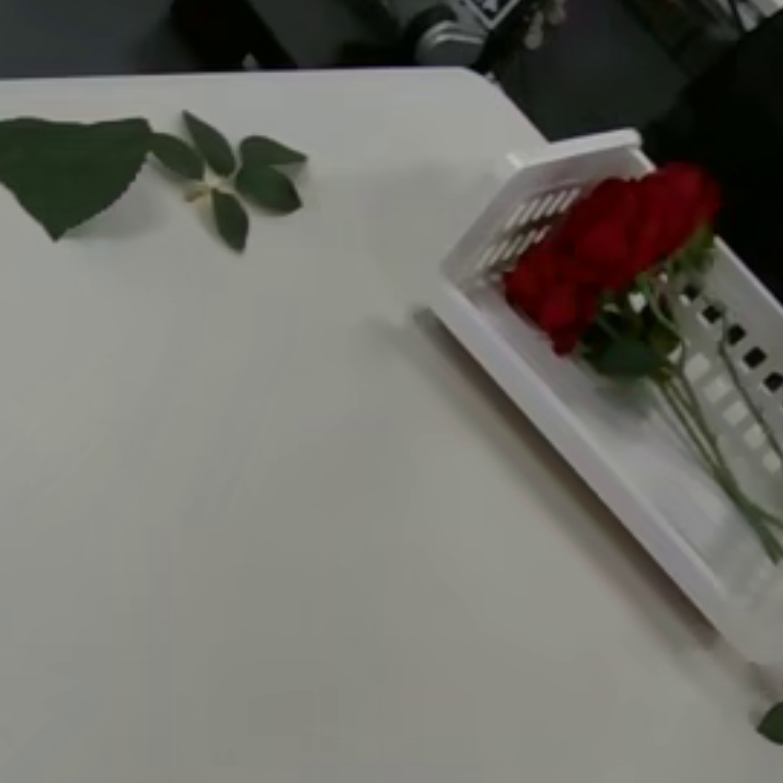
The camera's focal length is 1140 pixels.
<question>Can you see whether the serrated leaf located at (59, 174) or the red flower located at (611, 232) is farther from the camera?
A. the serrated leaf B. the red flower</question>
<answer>B. the red flower</answer>
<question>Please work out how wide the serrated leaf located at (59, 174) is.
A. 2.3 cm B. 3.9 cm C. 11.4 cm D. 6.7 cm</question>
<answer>D. 6.7 cm</answer>
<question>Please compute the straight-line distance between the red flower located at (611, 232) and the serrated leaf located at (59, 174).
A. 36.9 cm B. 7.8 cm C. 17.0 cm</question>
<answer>A. 36.9 cm</answer>
